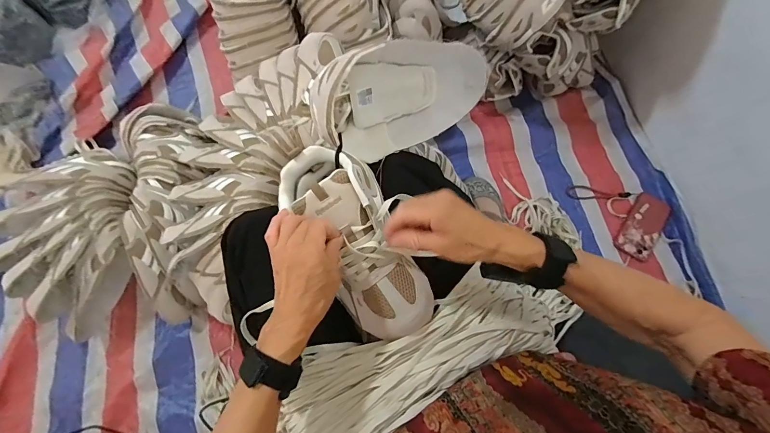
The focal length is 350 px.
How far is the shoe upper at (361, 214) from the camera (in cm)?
41.5
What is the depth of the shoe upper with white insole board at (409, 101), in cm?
48.4
